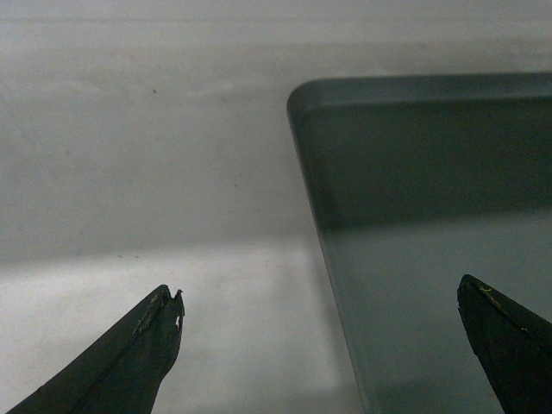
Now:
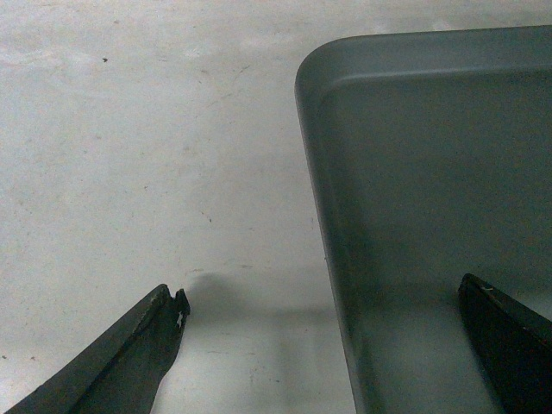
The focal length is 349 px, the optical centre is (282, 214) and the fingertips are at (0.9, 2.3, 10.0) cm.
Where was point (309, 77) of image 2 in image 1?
[295, 103]
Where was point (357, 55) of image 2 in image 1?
[326, 90]
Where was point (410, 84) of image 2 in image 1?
[361, 108]
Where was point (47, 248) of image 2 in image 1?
[135, 202]
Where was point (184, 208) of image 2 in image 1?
[219, 179]
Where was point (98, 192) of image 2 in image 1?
[162, 171]
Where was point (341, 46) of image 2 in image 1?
[315, 84]
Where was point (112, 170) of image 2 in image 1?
[169, 158]
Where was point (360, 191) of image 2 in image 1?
[329, 171]
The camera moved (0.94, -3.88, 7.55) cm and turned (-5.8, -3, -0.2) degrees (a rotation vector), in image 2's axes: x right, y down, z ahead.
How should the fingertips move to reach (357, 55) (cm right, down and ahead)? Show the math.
Same point in image 1: (326, 90)
Lens distortion: small
Corrected for the turn = (326, 90) rotated by (5.8, 3, 0.2) degrees = (348, 48)
Parallax in x = 348 - 357 = -9 px, too small to triangulate
Depth ≈ 15.1 cm
Right of the camera = (x - centre x) × depth / focal length = (357 - 282) × 15.1 / 349 = 3.2 cm
Down from the camera = (y - centre y) × depth / focal length = (55 - 214) × 15.1 / 349 = -6.9 cm
Offset = (right, down, depth) - fingertips = (3.2, -6.9, 15.1) - (0.9, 2.3, 10.0) = (2.3, -9.2, 5.1) cm
Between the fingers? no
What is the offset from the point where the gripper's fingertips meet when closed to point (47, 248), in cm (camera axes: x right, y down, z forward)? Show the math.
Same point in image 1: (135, 202)
Lens distortion: small
Corrected for the turn = (135, 202) rotated by (5.8, 3, 0.2) degrees = (155, 167)
Parallax in x = 155 - 47 = 108 px
Pixels from centre = 155 - 282 = -127 px
Depth = (focal length × move right - pixels from centre × move ahead) / parallax = (349 × 0.94 - (-127) × 7.55) / 108 = (328.06 - (-958.85)) / 108 = 1286.91 / 108 = 11.9 cm
Right of the camera = (x - centre x) × depth / focal length = (47 - 282) × 11.9 / 349 = -8.0 cm
Down from the camera = (y - centre y) × depth / focal length = (248 - 214) × 11.9 / 349 = 1.2 cm
Offset = (right, down, depth) - fingertips = (-8.0, 1.2, 11.9) - (0.9, 2.3, 10.0) = (-8.9, -1.1, 1.9) cm
Between the fingers? no
